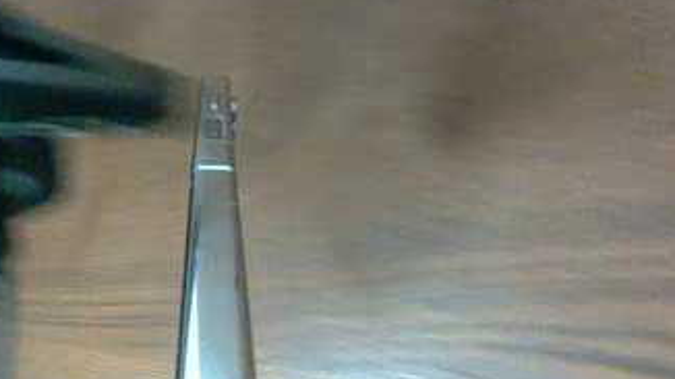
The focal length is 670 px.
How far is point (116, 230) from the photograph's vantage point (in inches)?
13.31

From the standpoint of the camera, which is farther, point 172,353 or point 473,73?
point 172,353

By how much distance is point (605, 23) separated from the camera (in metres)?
0.189

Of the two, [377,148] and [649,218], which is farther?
[377,148]

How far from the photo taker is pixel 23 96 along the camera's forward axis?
93mm

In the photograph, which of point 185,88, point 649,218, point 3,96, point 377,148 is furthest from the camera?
point 185,88

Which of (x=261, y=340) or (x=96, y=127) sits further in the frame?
(x=261, y=340)

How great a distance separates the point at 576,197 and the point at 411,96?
0.199 ft

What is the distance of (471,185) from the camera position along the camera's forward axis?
0.213m

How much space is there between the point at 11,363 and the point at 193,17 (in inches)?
11.44

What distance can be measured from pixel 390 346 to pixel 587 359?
0.211ft

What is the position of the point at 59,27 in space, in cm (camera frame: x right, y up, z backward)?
(-15.8, 9.2, -37.0)

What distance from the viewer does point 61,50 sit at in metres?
0.109

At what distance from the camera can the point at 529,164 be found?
0.662ft

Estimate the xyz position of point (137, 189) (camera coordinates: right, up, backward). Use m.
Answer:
(-0.100, 0.000, -0.326)

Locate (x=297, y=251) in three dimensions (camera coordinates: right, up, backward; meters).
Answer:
(-0.016, -0.024, -0.259)

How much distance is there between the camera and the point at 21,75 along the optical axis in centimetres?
9.4

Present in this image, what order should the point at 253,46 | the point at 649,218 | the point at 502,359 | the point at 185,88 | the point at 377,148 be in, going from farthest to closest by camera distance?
the point at 185,88 > the point at 253,46 > the point at 377,148 > the point at 502,359 > the point at 649,218

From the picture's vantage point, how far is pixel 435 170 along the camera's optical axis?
22.0 centimetres

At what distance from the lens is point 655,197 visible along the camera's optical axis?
0.596 ft

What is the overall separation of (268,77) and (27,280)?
0.247m

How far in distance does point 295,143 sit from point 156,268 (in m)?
0.108

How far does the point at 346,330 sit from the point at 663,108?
0.397ft
